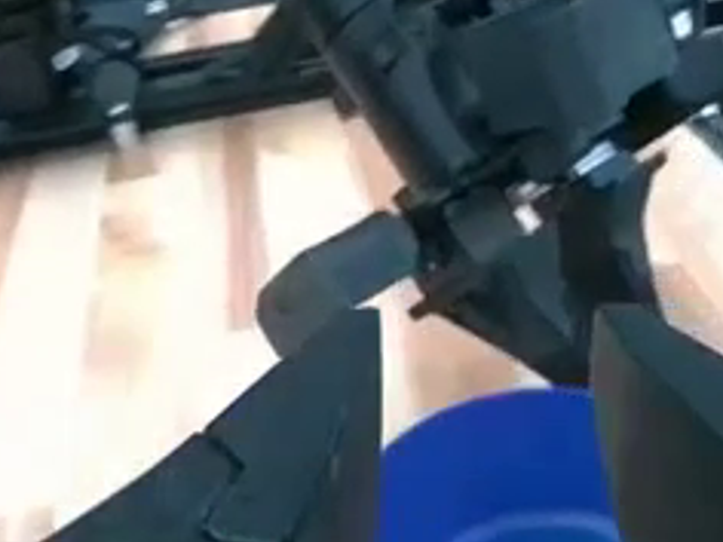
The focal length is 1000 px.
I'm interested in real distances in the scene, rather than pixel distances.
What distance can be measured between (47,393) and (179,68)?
0.287m

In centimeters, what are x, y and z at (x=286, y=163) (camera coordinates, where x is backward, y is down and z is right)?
(-57.6, -6.3, -4.3)

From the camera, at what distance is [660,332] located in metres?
0.097

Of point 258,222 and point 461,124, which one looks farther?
point 258,222

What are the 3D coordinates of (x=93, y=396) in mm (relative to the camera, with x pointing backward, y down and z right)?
(-432, 52, -113)

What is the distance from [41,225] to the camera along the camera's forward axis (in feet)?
1.819

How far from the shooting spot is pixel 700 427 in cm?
7.8

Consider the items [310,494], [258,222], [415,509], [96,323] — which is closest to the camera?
[310,494]

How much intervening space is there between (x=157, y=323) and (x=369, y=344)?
38.3 centimetres

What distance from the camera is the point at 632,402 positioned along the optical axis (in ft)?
0.306

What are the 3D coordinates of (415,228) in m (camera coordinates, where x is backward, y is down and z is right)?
(-0.321, -0.014, 0.018)

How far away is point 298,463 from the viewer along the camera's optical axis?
0.232 ft

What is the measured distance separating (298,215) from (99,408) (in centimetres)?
15.3

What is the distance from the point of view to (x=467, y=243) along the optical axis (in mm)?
319

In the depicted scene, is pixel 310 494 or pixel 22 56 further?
pixel 22 56

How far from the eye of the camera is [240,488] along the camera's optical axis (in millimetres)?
67

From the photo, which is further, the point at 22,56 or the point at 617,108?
the point at 22,56

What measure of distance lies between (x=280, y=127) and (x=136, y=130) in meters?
0.090

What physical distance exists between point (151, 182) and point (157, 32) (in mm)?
188

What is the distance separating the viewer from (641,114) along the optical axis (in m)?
0.296

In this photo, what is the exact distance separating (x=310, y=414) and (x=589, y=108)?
0.225 m

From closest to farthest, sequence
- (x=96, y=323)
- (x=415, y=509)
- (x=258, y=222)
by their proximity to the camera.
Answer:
(x=415, y=509), (x=96, y=323), (x=258, y=222)

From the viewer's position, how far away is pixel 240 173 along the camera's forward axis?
0.573m
